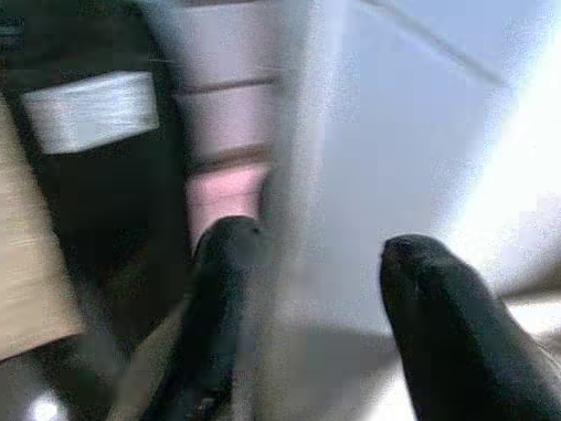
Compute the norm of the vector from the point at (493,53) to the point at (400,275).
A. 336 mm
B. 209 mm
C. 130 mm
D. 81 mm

C

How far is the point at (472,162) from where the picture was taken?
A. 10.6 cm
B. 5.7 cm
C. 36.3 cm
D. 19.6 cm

D

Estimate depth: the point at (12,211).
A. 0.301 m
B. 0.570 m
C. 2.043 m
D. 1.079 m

A

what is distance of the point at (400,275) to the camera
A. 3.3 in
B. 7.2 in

A

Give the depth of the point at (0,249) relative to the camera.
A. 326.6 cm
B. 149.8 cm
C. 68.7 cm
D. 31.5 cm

D

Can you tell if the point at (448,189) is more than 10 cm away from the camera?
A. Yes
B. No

A

